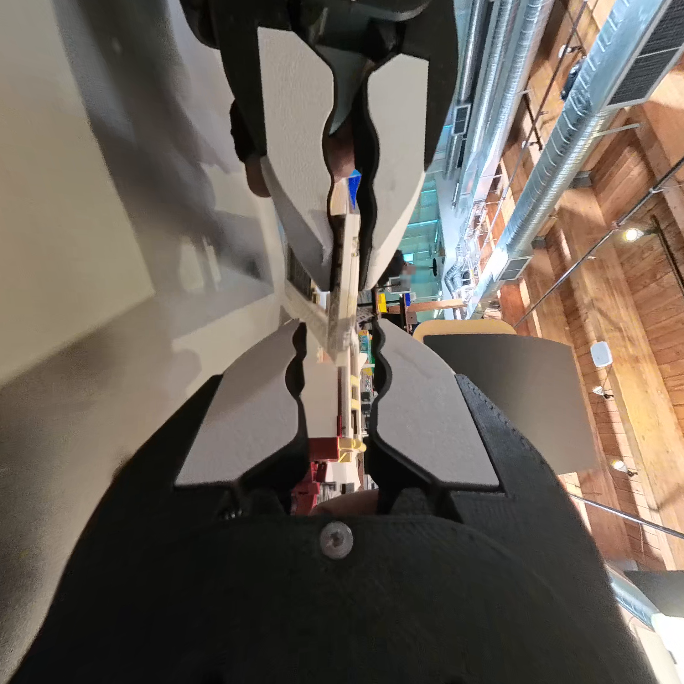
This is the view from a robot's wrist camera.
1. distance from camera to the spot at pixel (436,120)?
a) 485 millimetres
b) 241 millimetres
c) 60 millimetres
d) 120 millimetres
d) 120 millimetres
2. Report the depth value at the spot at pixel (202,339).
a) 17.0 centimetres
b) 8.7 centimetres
a) 17.0 centimetres
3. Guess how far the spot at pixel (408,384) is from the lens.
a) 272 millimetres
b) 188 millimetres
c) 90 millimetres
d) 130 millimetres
c) 90 millimetres
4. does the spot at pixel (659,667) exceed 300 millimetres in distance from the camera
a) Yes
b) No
a) Yes
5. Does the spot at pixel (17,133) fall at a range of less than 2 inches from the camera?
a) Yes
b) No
b) No
